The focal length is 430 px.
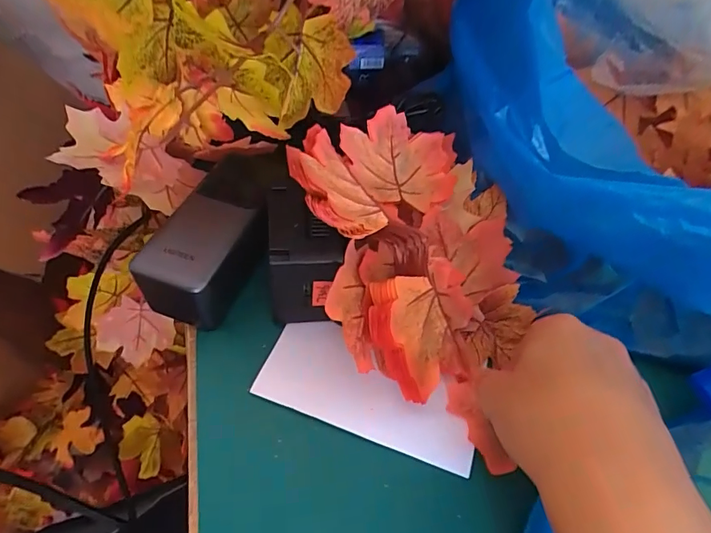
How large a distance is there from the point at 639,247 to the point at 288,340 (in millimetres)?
232

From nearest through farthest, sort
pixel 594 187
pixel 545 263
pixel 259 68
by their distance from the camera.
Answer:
pixel 594 187 < pixel 259 68 < pixel 545 263

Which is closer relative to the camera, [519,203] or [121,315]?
[519,203]

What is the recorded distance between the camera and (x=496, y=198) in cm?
31.6

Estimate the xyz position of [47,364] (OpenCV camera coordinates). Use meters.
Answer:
(-0.496, 0.158, 0.699)

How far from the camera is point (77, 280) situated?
48.1 cm

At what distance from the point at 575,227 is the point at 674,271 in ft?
0.194

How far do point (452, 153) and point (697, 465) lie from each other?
0.829ft

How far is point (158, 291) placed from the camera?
275 mm

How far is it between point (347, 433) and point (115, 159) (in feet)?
0.806

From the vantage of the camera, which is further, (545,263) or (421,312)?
(545,263)

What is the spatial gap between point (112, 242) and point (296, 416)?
0.243 meters

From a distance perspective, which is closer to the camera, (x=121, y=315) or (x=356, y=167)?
(x=356, y=167)

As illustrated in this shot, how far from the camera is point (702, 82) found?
0.343 meters

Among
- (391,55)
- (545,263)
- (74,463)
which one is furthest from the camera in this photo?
(74,463)

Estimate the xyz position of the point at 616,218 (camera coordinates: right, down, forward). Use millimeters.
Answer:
(153, -28, 255)

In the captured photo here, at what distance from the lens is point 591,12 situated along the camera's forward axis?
348 millimetres

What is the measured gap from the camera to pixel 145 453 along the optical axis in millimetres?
552

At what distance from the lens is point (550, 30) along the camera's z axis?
269mm

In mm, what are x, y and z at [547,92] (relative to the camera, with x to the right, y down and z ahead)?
(115, -104, 259)

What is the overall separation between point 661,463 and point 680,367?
6.96 inches

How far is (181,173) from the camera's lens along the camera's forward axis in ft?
1.113

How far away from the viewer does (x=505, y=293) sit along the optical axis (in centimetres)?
31.9
